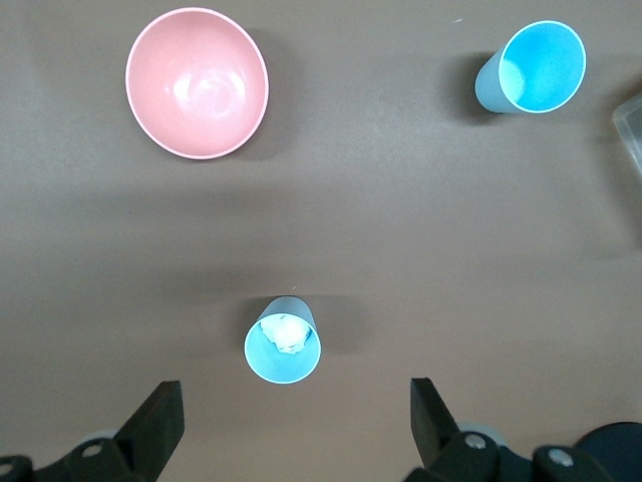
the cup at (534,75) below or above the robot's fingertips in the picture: above
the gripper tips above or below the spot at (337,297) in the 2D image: below
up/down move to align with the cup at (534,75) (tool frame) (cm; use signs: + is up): +20.4
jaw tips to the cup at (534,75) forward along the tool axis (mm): 259
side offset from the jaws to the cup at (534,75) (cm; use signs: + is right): +23.2
